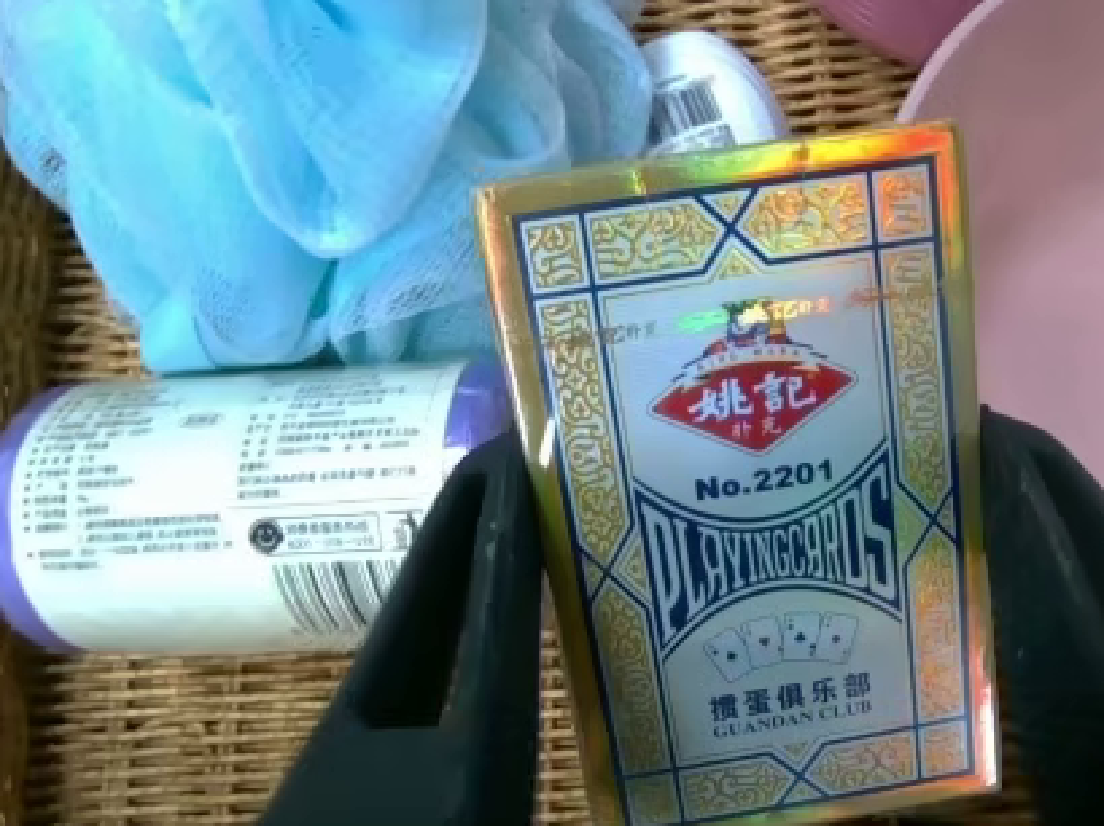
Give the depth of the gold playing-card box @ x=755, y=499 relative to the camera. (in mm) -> 110 mm
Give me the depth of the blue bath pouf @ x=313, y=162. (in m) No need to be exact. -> 0.15 m
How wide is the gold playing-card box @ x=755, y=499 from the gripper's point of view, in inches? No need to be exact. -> 2 in
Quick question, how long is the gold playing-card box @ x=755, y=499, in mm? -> 90 mm
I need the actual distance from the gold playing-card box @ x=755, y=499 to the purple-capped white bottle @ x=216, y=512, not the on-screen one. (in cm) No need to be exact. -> 13 cm
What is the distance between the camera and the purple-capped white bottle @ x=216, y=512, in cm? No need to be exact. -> 18 cm
